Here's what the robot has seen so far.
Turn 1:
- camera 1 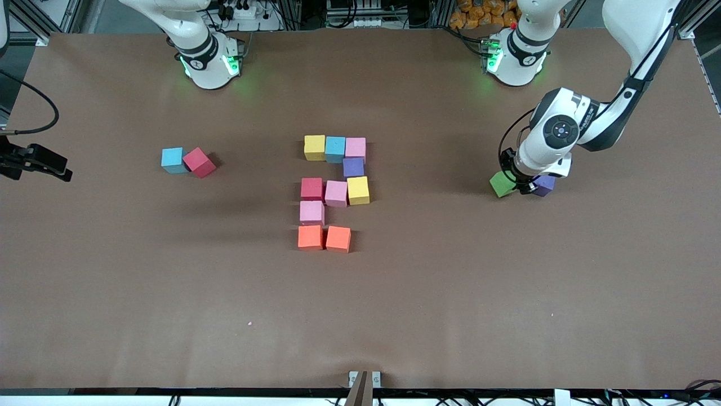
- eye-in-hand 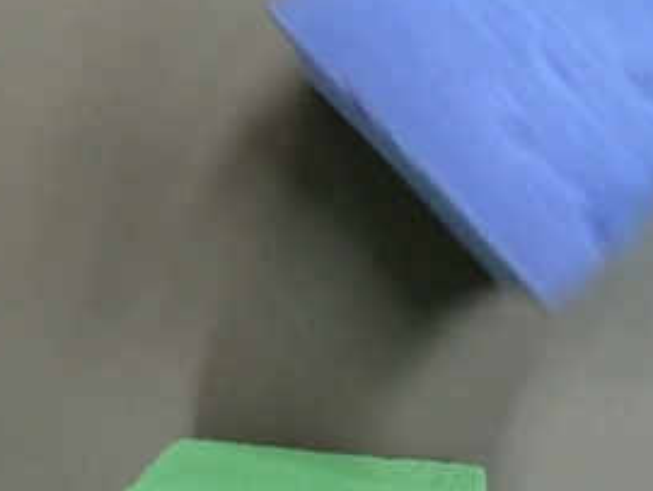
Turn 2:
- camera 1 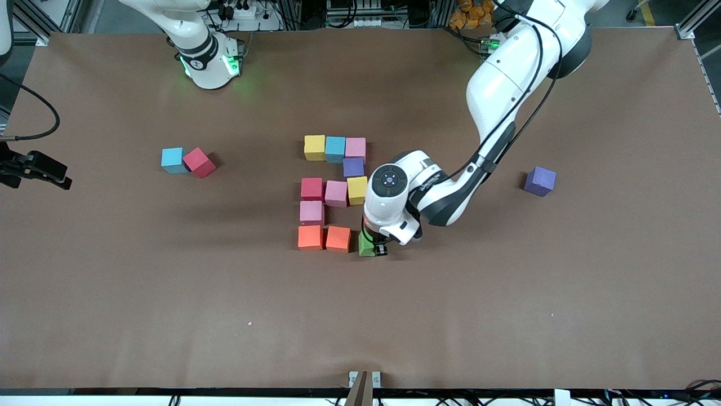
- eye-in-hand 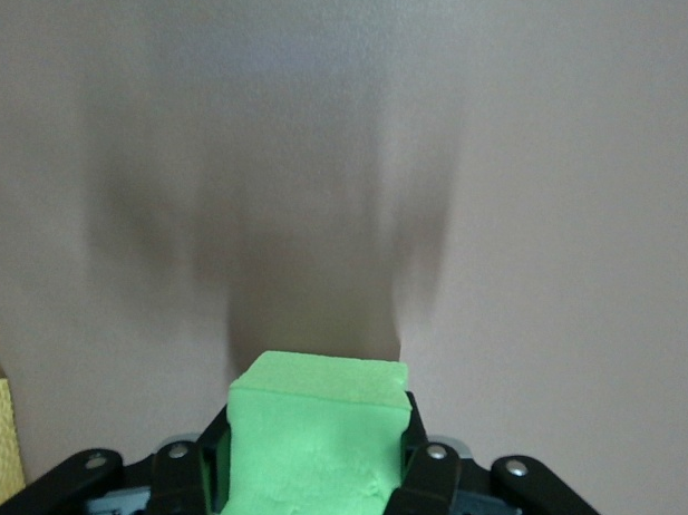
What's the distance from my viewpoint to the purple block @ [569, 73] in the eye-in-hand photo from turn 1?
13.0 cm.
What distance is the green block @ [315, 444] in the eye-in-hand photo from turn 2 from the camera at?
12.8 cm.
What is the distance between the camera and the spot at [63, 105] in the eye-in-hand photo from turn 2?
16.0 cm.
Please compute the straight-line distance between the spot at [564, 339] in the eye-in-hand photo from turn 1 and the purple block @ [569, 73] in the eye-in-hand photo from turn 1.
7.4 cm.
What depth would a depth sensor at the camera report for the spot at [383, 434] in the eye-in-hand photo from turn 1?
19.2 cm.
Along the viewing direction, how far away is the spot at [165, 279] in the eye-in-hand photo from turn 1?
19.7 cm.
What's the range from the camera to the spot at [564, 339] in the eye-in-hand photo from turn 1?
18.9 cm.
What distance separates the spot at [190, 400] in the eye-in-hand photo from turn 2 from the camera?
18.8 cm.
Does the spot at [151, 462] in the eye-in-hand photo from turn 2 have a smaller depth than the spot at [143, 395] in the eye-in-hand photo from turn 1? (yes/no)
Yes.
